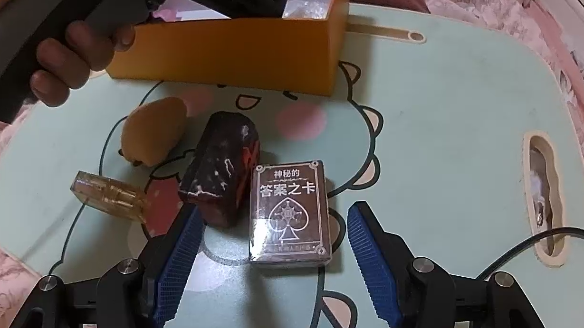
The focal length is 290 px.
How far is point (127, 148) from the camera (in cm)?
18.4
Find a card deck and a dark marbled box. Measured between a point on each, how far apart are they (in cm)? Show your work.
Card deck: at (290, 213), depth ≈ 14.2 cm
Dark marbled box: at (223, 174), depth ≈ 14.2 cm
Difference across the image ≈ 3.8 cm
Depth difference = 14.2 − 14.2 = 0.0 cm
Distance = √(difference across the image² + depth difference²) = √(3.8² + 0.0²) = 3.8 cm
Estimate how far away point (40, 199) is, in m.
0.196
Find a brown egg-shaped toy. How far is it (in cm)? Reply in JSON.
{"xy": [151, 132], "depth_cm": 18.1}
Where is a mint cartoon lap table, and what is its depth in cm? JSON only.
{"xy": [441, 141], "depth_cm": 17.3}
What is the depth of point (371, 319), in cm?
11.9
